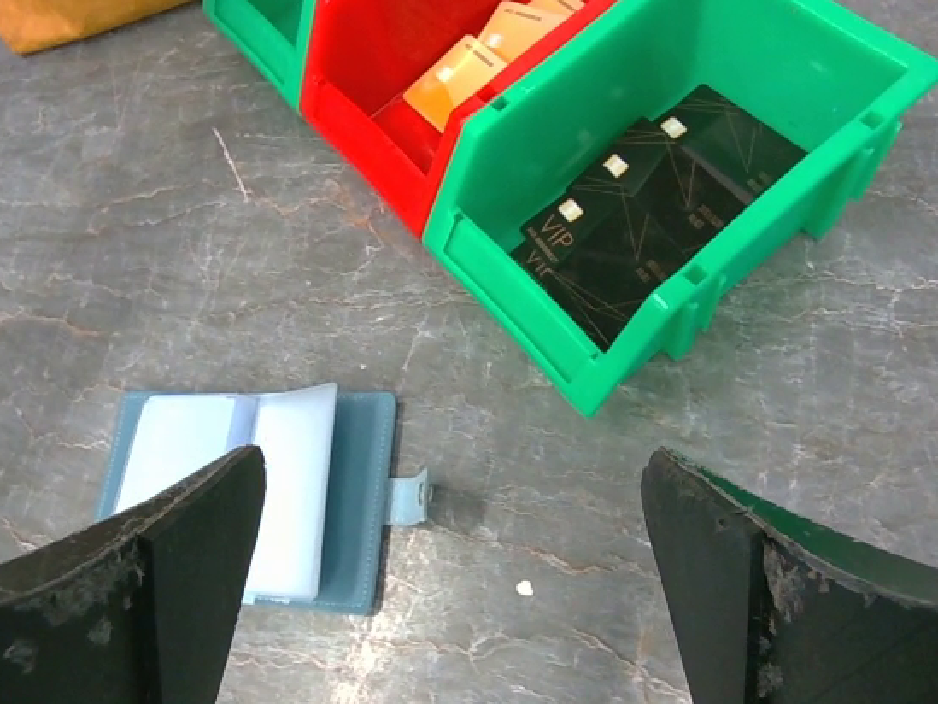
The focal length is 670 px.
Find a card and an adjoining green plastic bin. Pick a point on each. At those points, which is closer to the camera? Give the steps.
Card: at (469, 65), depth ≈ 38.5 cm
Adjoining green plastic bin: at (807, 65), depth ≈ 28.2 cm
Comparison: 28.2 < 38.5
Closer: adjoining green plastic bin
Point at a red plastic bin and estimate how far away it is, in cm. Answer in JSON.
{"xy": [385, 24], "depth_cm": 35.8}
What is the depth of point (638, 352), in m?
0.25
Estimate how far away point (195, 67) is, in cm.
45.1
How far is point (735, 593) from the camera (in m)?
0.10
